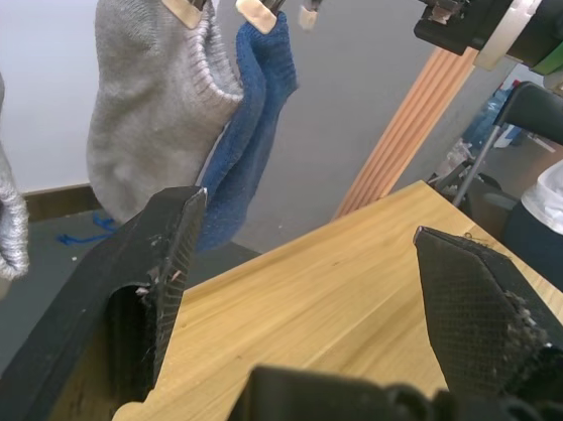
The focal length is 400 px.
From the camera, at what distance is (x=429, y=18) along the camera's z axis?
0.568ft

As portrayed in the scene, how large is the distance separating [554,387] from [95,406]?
2.82 inches

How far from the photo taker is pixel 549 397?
61 mm

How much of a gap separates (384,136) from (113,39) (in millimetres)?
360

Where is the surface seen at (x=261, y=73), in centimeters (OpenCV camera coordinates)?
(-1.0, -7.1, 20.5)

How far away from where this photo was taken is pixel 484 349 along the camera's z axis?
7.2cm

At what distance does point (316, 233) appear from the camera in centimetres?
43.7

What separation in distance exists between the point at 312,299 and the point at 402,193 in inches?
9.01

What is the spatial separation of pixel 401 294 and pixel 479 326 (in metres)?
0.333

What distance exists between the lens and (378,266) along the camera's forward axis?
415 millimetres

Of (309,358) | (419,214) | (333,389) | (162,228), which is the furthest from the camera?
(419,214)

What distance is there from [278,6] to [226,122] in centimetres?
6.2

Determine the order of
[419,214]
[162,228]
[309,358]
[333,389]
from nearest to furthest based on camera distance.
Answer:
[333,389], [162,228], [309,358], [419,214]

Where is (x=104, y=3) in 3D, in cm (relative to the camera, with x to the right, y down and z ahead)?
(-8.5, -9.9, 18.7)

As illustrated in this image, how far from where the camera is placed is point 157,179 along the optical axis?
25.7cm

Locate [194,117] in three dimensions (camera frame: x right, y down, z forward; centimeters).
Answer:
(-4.6, -4.9, 20.9)

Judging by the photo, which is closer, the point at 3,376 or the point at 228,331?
the point at 3,376

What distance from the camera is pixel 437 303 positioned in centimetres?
9.3

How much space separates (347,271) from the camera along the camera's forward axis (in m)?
0.402

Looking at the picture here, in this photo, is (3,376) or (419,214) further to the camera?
(419,214)

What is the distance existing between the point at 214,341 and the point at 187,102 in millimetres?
195

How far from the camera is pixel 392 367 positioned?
33.0cm

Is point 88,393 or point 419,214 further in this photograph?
point 419,214
